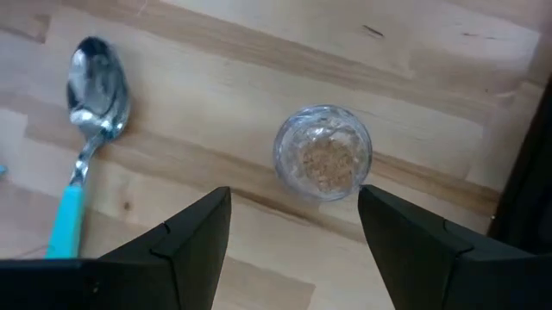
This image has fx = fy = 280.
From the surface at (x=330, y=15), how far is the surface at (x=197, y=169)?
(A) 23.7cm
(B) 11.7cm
(B) 11.7cm

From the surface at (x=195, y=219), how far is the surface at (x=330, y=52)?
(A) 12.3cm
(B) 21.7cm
(A) 12.3cm

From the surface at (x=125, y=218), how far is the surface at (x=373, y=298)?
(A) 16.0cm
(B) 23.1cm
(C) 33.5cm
(A) 16.0cm

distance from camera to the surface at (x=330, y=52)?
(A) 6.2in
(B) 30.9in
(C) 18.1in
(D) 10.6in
(A) 6.2in

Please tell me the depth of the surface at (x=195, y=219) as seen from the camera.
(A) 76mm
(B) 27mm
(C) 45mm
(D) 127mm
(A) 76mm

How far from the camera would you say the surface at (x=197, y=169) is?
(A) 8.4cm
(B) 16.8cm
(B) 16.8cm

